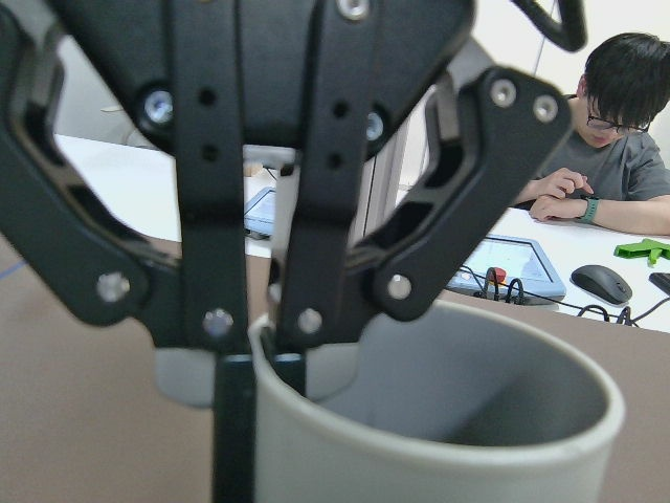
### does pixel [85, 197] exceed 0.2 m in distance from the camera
No

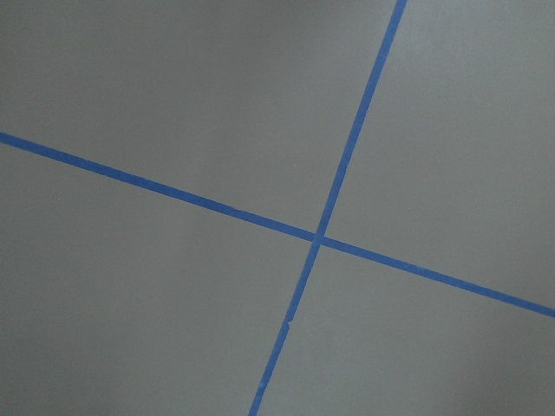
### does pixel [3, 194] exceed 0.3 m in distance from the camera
Yes

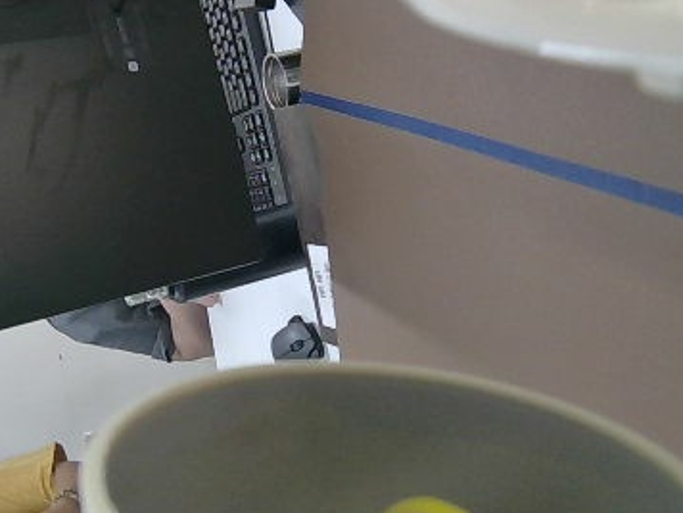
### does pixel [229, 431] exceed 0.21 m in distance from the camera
No

